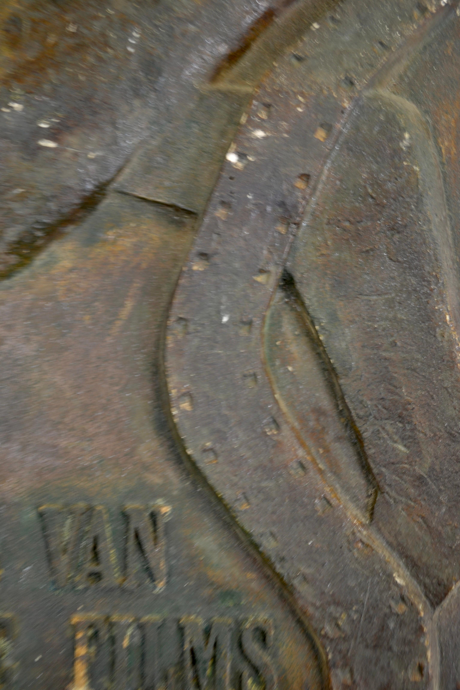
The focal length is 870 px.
### I'm wondering whether the pointed relief shape at [316, 399] is less wide than 5.1 cm.
yep

### Determine the length of the pointed relief shape at [316, 399].
8.5 cm

### Give the depth of the pointed relief shape at [316, 399] relative to the camera.
30.4 cm

